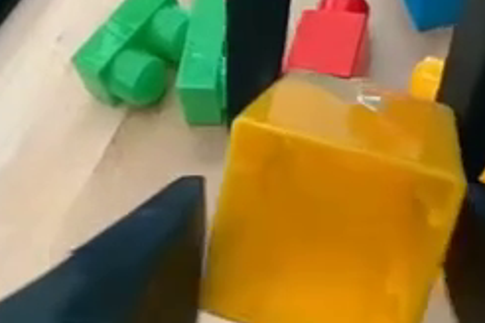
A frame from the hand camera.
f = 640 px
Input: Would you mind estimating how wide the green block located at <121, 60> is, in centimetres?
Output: 4.2 cm
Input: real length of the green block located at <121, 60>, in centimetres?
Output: 6.3 cm
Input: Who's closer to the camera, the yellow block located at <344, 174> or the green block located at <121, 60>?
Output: the yellow block
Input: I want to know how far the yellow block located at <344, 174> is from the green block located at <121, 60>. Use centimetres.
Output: 24.7 cm
